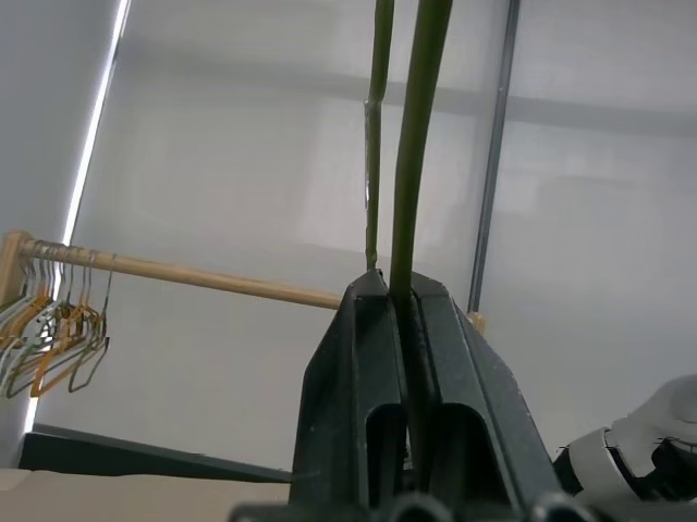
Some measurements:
how far away is pixel 88,263 from pixel 513,429
Give it in inches. No need to be exact. Just the number. 30
How far into the scene is pixel 47,299, counting from the camera in inches? No need to be exact. Just the number. 27
Find the depth of pixel 613,454. Give it in inches. No need to be exact. Just the number. 12
Could you estimate how far pixel 673,444 is from the camera in inches? No need to be exact. Just the number. 11
Is pixel 618,461 less than 9 inches away from where the picture was taken? no
hey which is further back, pixel 355,306 or pixel 88,263 pixel 88,263
